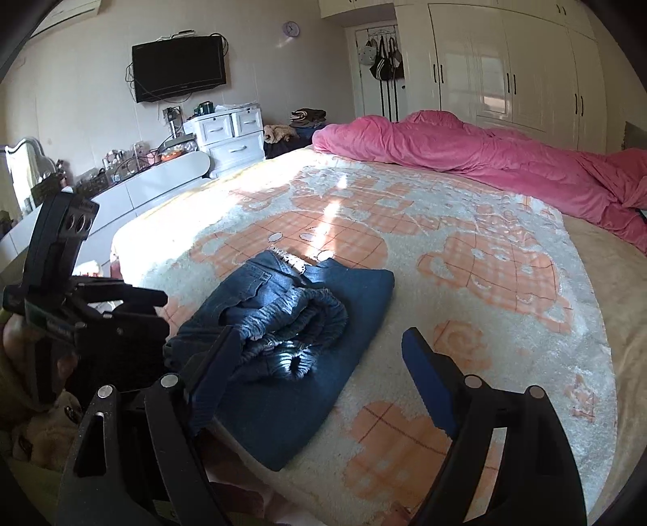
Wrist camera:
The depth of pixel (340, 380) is twenty centimetres.
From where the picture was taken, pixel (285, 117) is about two hundred twenty-one centimetres away.
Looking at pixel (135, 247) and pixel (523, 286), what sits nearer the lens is pixel (523, 286).
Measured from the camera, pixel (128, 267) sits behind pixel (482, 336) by twenty-four centimetres.
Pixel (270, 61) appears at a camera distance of one hundred eighty centimetres.
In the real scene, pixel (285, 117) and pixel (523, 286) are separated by two hundred fifty-seven centimetres, point to point.
